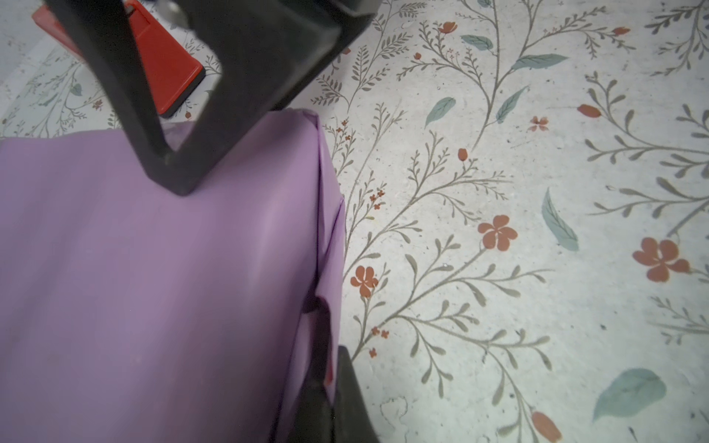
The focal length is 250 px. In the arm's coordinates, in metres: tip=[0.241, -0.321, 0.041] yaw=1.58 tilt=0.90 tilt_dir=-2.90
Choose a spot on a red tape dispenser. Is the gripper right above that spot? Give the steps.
Red tape dispenser: pixel (173, 69)
Going straight down, the gripper lands at: (352, 354)
Gap right in the picture ≈ -0.148 m
Gap up in the picture ≈ 0.214 m
Picture right, in the arm's axes = (cos(yaw), sin(yaw)) = (cos(1.58), sin(1.58)) = (-0.009, 1.000)
Picture up, in the arm's axes = (-sin(yaw), cos(yaw)) = (-1.000, -0.009)
Move = gap right × picture right + gap up × picture up = -0.148 × (-0.009, 1.000) + 0.214 × (-1.000, -0.009) = (-0.213, -0.150) m
Goal = tip + move = (0.241, -0.321) + (-0.213, -0.150) = (0.028, -0.471) m
Length of the move = √((-0.213)² + (-0.150)²) = 0.261 m
Lined up (within 0.02 m)? 0.261 ≥ 0.02, so no
